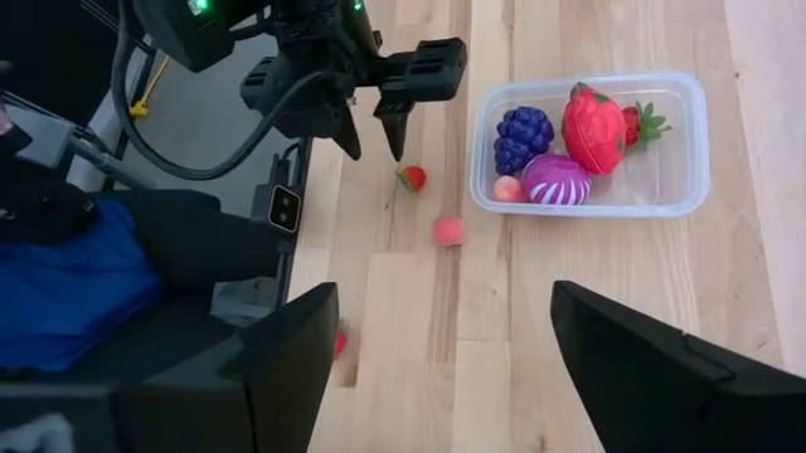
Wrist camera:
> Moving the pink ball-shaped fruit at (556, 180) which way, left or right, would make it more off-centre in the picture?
right
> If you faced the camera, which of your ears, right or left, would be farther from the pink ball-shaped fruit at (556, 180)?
right
